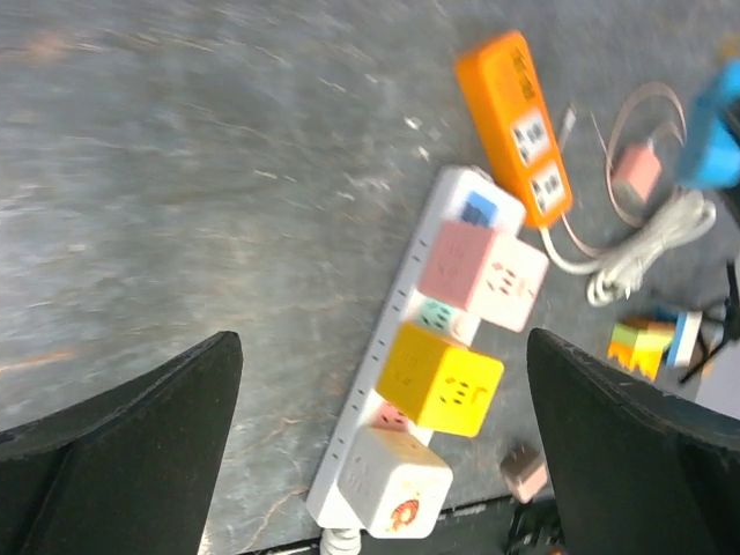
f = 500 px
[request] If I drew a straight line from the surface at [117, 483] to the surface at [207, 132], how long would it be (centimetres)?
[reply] 26.4 centimetres
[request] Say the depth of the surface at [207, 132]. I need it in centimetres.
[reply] 30.9 centimetres
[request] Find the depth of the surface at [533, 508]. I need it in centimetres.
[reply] 56.9 centimetres
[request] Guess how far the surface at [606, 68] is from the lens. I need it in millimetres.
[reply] 471 millimetres
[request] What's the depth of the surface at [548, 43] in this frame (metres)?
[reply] 0.427 metres
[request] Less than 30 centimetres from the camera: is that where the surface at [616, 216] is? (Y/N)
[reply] N
